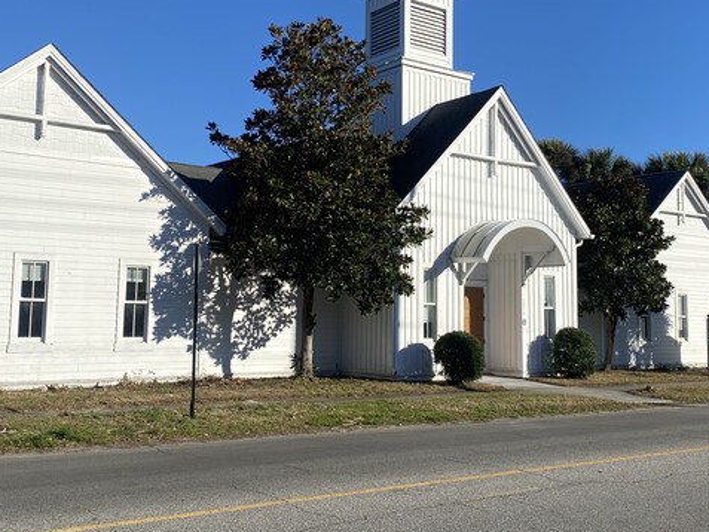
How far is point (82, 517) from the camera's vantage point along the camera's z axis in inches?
304

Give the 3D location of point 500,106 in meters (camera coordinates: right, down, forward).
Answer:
(3.86, -4.24, 24.80)

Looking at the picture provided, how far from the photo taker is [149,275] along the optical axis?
2080 cm

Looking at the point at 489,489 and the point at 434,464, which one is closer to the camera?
the point at 489,489

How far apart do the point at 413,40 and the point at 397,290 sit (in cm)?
828

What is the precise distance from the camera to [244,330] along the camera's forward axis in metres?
22.3

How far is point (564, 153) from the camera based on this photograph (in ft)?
164

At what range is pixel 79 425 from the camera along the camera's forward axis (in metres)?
13.8

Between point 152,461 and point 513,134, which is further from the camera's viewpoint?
point 513,134

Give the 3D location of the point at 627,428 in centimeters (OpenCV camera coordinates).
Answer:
(433, 257, 1506)

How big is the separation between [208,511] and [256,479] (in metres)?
1.73

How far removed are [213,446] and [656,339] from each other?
74.0 feet

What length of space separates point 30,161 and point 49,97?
4.65ft

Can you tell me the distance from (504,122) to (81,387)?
42.1 ft

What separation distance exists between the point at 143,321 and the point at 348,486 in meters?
12.4

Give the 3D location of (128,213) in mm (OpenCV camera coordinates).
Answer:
(-4938, -1156, 20458)

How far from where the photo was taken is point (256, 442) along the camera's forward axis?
42.9 ft

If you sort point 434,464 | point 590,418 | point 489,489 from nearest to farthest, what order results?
point 489,489 → point 434,464 → point 590,418

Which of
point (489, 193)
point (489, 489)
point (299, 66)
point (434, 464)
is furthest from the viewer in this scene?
point (489, 193)

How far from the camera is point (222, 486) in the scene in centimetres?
925

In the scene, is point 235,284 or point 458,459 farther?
point 235,284

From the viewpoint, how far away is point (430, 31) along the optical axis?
86.9 feet

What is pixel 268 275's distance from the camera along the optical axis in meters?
21.6
